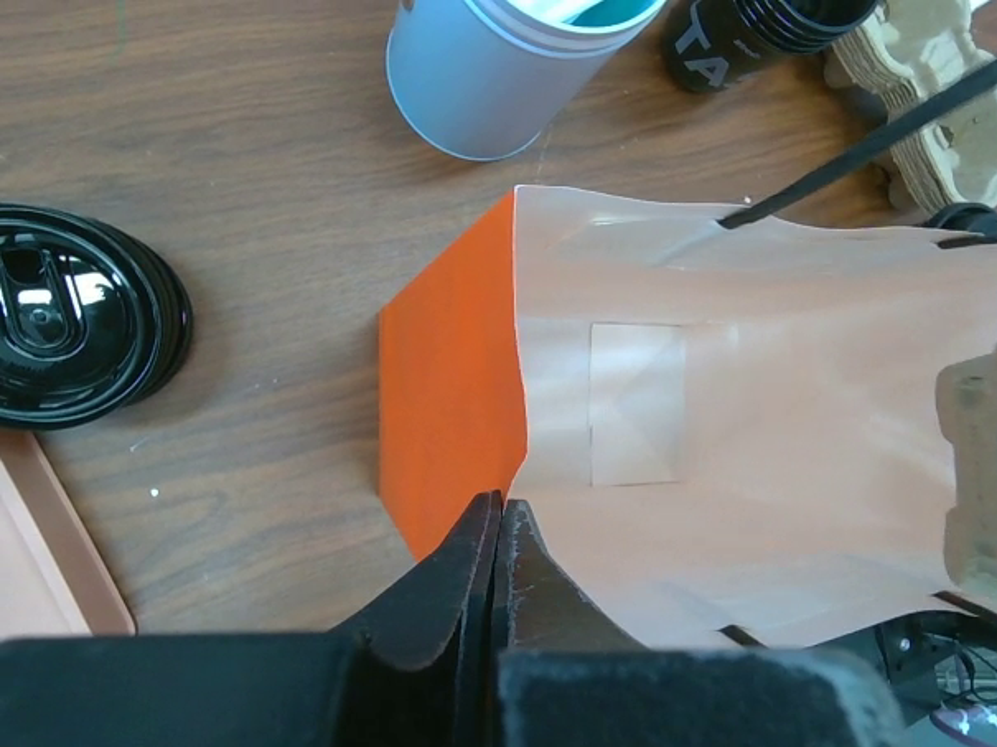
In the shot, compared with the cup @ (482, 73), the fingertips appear lower.
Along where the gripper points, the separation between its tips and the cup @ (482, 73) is 0.231 metres.
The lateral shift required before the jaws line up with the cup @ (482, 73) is 0.016 metres to the left.
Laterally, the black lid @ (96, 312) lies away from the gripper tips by 0.177 metres to the left.
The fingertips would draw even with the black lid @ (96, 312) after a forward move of 0.127 metres.
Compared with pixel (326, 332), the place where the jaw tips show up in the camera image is lower.
